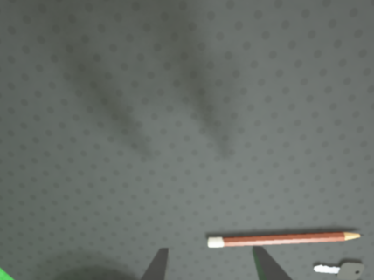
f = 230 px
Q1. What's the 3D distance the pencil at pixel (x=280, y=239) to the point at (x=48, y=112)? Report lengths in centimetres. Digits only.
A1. 20.8

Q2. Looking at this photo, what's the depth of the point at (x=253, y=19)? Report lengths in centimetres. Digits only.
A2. 14.3

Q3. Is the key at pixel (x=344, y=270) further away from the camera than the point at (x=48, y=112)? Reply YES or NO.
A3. YES

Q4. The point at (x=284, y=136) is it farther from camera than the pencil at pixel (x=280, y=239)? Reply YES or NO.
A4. NO

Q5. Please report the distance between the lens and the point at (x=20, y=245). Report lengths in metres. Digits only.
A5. 0.218

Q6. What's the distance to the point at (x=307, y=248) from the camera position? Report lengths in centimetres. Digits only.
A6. 20.5

